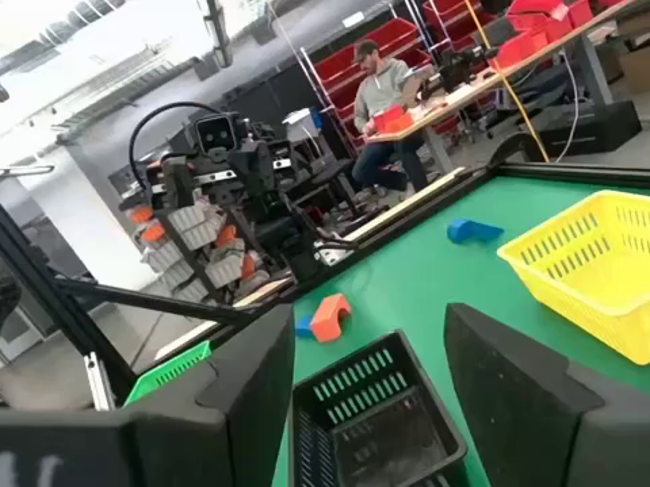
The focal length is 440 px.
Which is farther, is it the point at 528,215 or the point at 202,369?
the point at 528,215

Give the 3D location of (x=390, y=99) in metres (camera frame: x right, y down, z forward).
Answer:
(0.437, -0.958, 2.918)

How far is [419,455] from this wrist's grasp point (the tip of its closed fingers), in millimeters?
255

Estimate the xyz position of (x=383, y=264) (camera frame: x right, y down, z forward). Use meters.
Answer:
(0.091, 0.032, 0.675)

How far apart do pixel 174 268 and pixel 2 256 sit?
89.37 inches

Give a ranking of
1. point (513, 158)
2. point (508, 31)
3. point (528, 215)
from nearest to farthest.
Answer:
point (528, 215) → point (513, 158) → point (508, 31)

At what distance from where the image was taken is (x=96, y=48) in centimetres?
382.5

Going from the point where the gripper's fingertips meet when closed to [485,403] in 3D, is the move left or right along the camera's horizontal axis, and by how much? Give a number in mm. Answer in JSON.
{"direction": "right", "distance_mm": 20}

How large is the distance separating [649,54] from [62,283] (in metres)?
4.105

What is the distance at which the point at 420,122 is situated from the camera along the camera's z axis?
8.214 ft

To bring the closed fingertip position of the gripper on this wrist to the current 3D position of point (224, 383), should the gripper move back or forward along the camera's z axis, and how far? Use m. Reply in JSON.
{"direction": "back", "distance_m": 0.044}

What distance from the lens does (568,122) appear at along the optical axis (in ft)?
10.039

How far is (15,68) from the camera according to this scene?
3.690m

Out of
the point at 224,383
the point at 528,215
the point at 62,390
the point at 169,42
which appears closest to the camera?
the point at 224,383

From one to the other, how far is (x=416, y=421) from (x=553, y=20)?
115.76 inches

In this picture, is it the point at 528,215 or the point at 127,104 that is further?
the point at 127,104

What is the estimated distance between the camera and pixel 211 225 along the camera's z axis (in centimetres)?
292.6

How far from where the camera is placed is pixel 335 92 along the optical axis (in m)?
4.169

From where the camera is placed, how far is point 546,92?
350.8cm

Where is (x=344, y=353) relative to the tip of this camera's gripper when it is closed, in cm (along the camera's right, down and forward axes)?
(1.2, 10.6, 38.9)

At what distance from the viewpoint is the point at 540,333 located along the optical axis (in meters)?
0.362

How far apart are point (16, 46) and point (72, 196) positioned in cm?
152.5

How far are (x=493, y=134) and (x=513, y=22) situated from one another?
5.776 ft

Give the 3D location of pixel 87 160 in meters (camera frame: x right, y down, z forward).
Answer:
(-2.446, -0.857, 4.494)

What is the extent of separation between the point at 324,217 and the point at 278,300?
332.0 cm

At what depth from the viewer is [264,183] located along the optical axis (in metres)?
0.519
